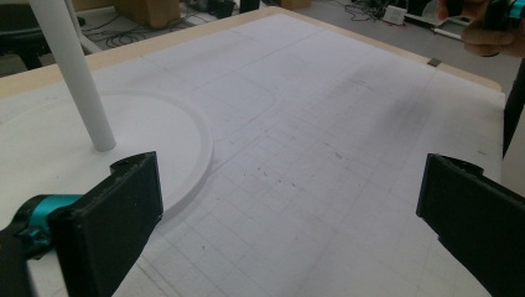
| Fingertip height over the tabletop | 121 millimeters |
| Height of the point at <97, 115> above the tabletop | 48 millimeters |
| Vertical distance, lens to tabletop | 202 millimeters |
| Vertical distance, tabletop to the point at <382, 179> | 0 millimeters |
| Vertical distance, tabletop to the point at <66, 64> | 98 millimeters |
